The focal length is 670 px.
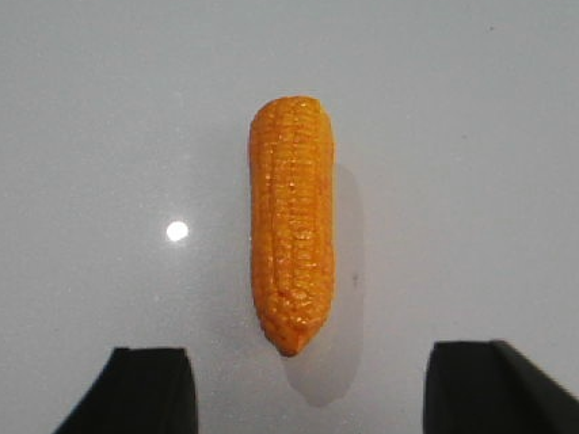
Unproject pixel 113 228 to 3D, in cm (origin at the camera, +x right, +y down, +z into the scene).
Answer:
(-9.6, 0.6, 36.6)

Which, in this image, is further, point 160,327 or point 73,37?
point 73,37

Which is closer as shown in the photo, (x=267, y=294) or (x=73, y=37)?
(x=267, y=294)

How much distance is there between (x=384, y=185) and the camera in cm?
36.1

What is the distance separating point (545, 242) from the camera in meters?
0.334

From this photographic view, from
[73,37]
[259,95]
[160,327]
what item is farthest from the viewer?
[73,37]

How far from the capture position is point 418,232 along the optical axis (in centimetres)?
34.4

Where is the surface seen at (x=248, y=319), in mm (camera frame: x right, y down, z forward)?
(-20, 51, 330)

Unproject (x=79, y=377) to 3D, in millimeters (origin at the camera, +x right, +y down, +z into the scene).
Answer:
(-101, 77, 324)

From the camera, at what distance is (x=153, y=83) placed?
1.368 feet

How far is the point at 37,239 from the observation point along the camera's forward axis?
1.204 feet

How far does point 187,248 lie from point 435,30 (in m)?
0.205

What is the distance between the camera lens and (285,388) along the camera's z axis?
0.311 meters

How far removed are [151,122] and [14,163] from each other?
0.272ft

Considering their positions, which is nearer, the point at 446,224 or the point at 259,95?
the point at 446,224

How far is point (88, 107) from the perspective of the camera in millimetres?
413

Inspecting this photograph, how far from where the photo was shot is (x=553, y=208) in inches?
13.49

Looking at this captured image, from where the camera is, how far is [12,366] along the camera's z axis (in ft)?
1.085

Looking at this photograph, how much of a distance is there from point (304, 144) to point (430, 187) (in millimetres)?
78

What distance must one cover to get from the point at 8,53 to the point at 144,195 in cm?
15.7

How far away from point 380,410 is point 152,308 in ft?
0.404

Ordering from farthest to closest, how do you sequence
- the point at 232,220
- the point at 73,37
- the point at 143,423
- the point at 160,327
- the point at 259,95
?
the point at 73,37, the point at 259,95, the point at 232,220, the point at 160,327, the point at 143,423

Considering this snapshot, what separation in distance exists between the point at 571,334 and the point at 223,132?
0.215 m
